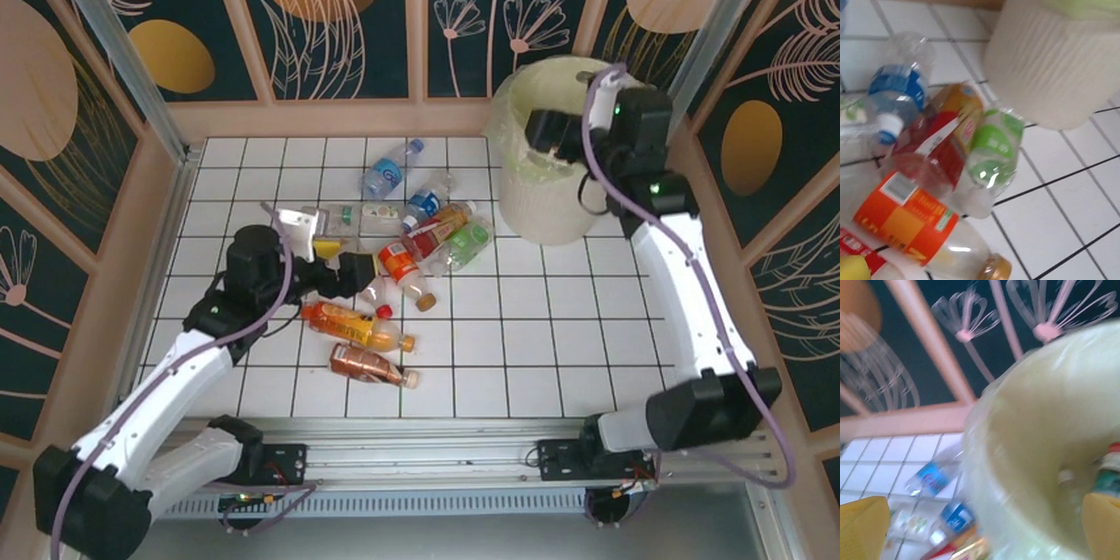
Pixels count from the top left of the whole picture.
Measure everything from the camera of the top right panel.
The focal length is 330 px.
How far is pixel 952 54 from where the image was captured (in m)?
0.55

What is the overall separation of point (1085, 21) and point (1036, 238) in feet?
0.86

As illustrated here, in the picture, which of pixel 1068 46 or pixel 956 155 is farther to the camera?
pixel 1068 46

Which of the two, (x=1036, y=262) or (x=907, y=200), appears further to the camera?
(x=1036, y=262)

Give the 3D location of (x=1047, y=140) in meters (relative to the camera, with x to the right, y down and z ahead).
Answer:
(0.108, 0.001, 0.511)

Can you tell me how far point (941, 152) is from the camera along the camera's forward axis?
1.073 feet

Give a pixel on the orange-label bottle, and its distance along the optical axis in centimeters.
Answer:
(909, 222), 28.6 centimeters

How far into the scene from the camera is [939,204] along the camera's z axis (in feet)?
1.01

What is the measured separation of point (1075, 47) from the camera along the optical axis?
0.39m

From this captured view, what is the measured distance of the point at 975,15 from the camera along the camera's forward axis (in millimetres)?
658

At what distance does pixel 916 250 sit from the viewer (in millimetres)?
287

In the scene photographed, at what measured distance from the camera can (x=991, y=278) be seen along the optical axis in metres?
0.30

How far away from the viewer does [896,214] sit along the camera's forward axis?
0.28 meters

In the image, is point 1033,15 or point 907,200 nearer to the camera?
point 907,200

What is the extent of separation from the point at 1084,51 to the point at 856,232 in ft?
1.05

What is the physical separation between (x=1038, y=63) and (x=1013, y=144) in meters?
0.12

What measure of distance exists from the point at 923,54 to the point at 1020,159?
0.630ft

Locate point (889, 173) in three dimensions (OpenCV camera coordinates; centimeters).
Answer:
(-8.0, 3.1, 30.3)
